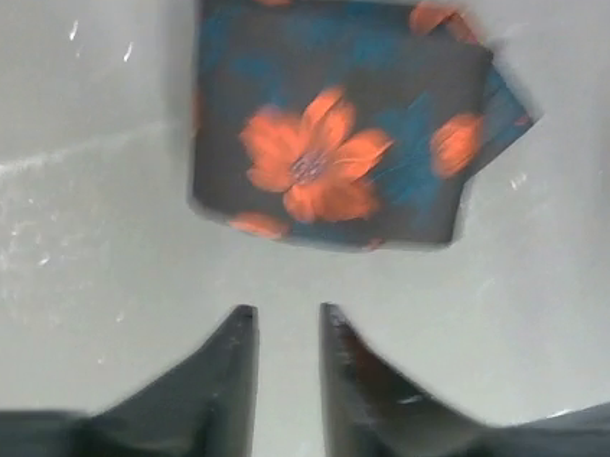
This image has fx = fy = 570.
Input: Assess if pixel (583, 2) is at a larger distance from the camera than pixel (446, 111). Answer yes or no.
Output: Yes
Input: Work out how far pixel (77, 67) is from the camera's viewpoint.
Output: Approx. 8.4 in
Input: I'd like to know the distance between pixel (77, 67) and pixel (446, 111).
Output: Approx. 5.5 in
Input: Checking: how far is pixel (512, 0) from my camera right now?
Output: Approx. 8.8 in
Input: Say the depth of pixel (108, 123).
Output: Approx. 8.7 in
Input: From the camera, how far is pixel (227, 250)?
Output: Approx. 9.5 in
